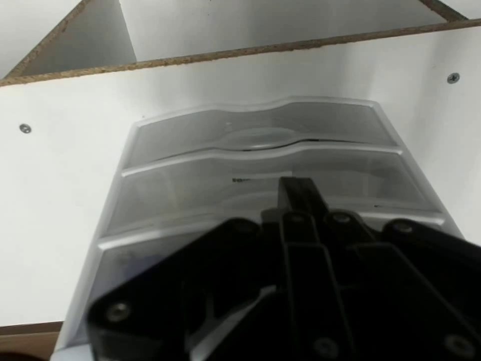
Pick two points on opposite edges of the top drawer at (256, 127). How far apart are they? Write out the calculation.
Actual span ~ 16.2 cm
Endpoints: (133, 138), (379, 118)
Apparent span = sqrt((379 - 133)**2 + (138 - 118)**2) = 247 px
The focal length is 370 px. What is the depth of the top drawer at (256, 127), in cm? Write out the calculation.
Depth = focal length * actual span / apparent span = 370 * 16.2 / 247 = 24.3 cm
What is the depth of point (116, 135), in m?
0.268
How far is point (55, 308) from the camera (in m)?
0.414
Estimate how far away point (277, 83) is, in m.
0.249
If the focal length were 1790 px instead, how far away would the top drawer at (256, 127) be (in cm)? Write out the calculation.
Depth = focal length * actual span / apparent span = 1790 * 16.2 / 247 = 117.4 cm
